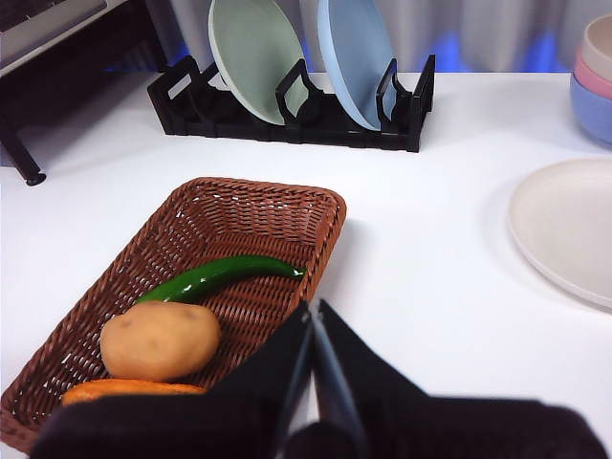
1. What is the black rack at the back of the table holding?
The black rack is holding two upright plates.
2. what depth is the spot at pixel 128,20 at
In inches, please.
30.8
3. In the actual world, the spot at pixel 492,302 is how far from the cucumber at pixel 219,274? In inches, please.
9.9
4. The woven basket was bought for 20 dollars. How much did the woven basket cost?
20 dollars
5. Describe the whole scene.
A white table holds a brown woven basket with a potato, a long green vegetable and an orange item inside. Behind it are dishes standing in a black rack, and to the right are a pale plate and some stacked bowls. Dark gripper fingers reach in from the bottom of the view.
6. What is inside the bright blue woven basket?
The woven basket is brown, not blue; it holds vegetables.
